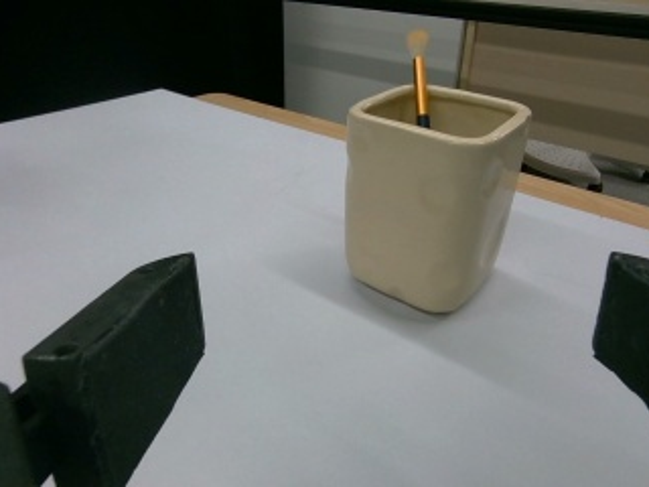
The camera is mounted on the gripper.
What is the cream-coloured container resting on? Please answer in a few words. On the white tabletop
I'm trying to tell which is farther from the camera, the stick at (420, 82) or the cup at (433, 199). the stick
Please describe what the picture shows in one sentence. A cream-coloured ceramic cup containing a slender brush stands on a white-covered table, with dark gripper fingers visible on either side.
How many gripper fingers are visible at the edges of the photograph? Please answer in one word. Two
